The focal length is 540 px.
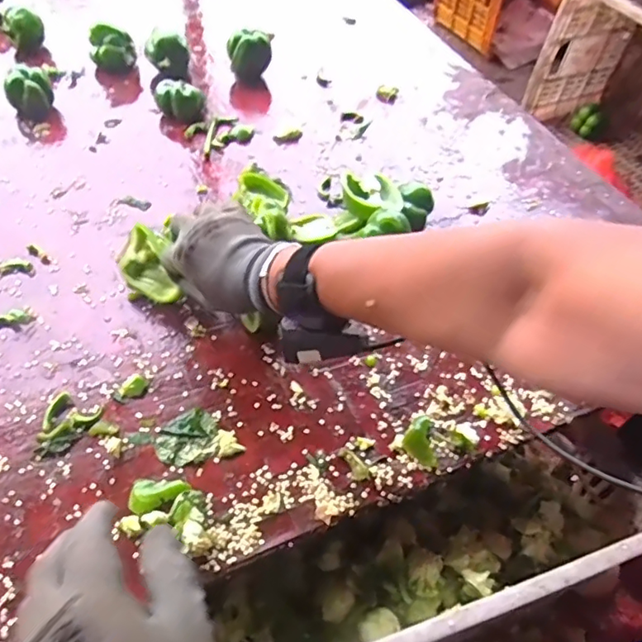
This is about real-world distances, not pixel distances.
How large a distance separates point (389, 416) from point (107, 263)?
0.345 meters

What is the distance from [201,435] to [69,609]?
25.7cm

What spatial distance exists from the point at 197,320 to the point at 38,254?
20.0 centimetres

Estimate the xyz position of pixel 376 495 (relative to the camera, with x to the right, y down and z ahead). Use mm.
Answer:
(47, 150, 449)

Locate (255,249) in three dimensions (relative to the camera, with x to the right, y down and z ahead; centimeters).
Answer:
(-5.7, -5.9, 47.2)

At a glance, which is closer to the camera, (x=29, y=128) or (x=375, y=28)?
(x=29, y=128)

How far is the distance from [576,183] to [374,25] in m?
0.468

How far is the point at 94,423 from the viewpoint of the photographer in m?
0.467

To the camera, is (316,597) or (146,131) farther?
(146,131)

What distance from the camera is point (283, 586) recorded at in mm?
485

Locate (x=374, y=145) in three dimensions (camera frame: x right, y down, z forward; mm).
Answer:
(72, -235, 774)

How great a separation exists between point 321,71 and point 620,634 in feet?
2.945

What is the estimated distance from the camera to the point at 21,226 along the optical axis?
24.25 inches

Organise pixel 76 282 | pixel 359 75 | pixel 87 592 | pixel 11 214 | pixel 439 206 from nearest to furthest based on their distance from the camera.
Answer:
pixel 87 592
pixel 76 282
pixel 11 214
pixel 439 206
pixel 359 75

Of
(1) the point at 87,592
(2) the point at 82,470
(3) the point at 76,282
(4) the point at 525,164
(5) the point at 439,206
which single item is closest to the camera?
(1) the point at 87,592

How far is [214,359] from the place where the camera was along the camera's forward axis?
0.524 meters

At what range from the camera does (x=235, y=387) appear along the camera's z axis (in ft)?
1.660

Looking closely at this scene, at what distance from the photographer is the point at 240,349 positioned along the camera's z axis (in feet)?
1.745

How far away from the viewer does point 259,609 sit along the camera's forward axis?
47.6cm

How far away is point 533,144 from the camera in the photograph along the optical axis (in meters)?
0.821

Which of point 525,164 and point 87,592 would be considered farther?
point 525,164

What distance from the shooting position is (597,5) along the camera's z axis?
134.6 centimetres

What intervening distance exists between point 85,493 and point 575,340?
0.382m
